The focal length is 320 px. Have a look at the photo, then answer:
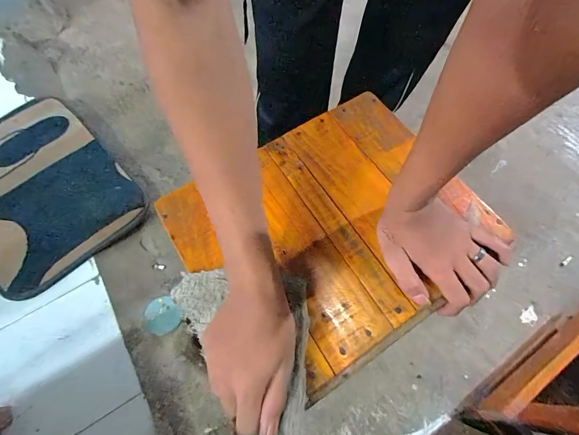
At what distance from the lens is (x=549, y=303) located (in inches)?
30.31

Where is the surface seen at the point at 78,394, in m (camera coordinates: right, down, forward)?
(-0.451, 0.377, 0.674)

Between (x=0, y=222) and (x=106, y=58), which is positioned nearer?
(x=0, y=222)

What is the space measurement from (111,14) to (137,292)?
1193mm

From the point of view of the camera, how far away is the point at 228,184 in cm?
24.9

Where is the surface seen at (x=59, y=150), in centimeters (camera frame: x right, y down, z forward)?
(-68.5, -20.0, 94.0)

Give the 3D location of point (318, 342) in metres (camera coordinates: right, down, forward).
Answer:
(0.029, 0.124, 0.313)

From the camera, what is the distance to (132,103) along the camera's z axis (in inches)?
41.99

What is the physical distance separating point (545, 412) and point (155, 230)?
0.924 m

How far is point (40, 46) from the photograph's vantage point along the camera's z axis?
3.952ft

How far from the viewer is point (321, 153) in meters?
0.408

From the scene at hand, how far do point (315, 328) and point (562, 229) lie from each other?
89.4cm

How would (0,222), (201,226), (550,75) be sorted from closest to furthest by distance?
(550,75) → (201,226) → (0,222)

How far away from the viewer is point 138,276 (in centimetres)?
80.3

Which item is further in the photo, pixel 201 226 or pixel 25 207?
pixel 25 207

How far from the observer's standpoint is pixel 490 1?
0.530 ft

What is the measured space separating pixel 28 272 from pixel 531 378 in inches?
43.68

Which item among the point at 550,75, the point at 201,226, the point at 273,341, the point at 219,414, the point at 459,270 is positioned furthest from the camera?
the point at 219,414

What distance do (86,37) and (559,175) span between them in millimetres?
1740

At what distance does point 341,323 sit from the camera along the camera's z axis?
1.049 feet

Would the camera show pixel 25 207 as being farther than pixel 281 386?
Yes

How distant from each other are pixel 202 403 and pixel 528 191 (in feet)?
3.490

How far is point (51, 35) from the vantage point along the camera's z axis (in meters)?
1.253
